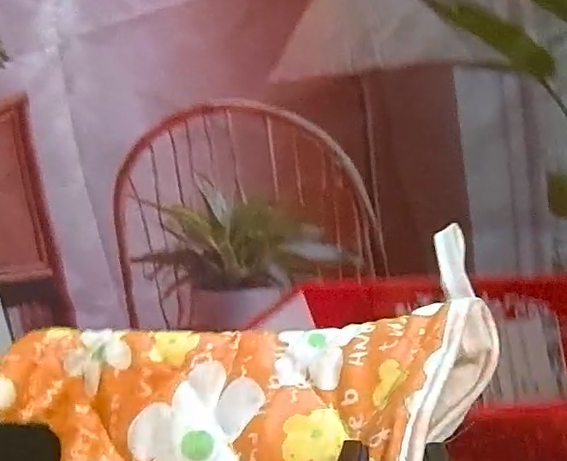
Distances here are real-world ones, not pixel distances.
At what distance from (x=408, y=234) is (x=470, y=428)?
47.9 centimetres

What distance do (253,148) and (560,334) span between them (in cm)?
47.7

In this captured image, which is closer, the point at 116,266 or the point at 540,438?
the point at 540,438

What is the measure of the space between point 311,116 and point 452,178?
19.0 cm

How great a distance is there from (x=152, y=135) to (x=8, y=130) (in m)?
0.316

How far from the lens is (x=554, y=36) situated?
642 mm

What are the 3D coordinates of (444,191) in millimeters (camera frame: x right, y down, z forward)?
(189, -48, 740)

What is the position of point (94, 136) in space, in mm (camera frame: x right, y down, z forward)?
(-290, -146, 942)

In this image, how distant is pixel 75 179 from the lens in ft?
3.211

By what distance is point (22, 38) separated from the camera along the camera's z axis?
0.967 metres

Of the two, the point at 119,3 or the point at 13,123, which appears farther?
the point at 13,123

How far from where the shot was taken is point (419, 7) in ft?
2.296

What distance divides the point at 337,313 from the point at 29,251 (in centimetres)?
69.3

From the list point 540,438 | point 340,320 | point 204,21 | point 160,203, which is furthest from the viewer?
point 160,203

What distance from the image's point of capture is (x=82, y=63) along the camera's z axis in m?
0.924

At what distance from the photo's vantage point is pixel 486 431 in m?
0.301

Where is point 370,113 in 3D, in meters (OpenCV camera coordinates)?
(0.101, -0.141, 0.756)

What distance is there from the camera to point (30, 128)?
3.270ft

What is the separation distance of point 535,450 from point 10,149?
3.229 feet

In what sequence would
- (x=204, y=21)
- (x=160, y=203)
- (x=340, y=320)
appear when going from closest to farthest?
(x=340, y=320), (x=204, y=21), (x=160, y=203)

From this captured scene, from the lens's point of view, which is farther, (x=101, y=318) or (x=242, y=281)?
(x=101, y=318)

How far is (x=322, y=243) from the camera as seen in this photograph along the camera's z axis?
0.822 metres

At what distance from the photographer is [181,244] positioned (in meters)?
0.919
